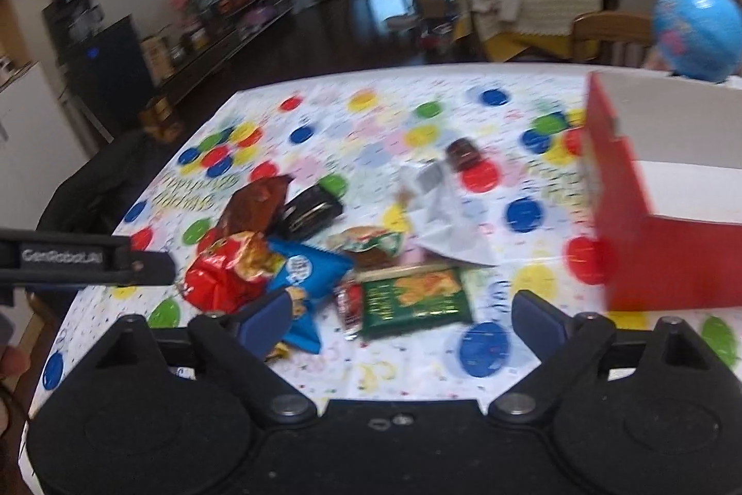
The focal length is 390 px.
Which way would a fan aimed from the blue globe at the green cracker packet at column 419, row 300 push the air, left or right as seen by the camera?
left
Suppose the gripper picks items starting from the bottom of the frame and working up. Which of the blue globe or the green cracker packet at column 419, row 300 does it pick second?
the blue globe
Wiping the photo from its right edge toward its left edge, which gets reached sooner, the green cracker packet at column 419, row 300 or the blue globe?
the blue globe
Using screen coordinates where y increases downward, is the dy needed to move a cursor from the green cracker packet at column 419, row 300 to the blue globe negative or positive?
negative
